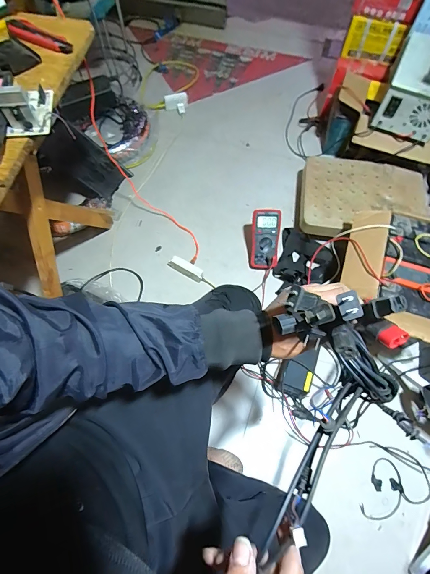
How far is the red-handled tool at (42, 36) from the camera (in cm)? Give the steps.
Opposite edges: (6, 22), (72, 52)
Real size across the view ≈ 14.2 cm
Size in pixels = √((72 − 6)² + (52 − 22)²) = 72 px
Focal length ≈ 300 px
Distance from the camera = focal length × real size ÷ size in pixels = 300 × 14.2 ÷ 72 = 59.2 cm
